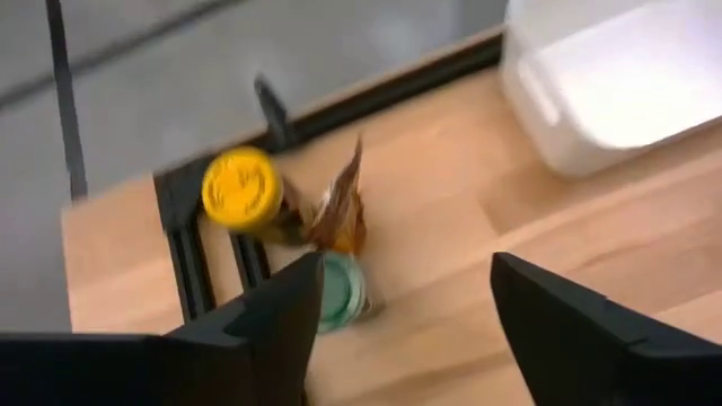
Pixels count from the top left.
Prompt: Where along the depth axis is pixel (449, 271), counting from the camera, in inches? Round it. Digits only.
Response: 12

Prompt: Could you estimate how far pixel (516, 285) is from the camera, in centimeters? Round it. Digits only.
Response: 9

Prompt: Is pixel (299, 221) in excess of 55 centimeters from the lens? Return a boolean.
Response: false

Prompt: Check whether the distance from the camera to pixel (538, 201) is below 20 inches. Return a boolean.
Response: true

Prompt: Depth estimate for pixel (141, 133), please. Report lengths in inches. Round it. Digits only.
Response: 56

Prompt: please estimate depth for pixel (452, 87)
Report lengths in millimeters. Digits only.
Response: 336

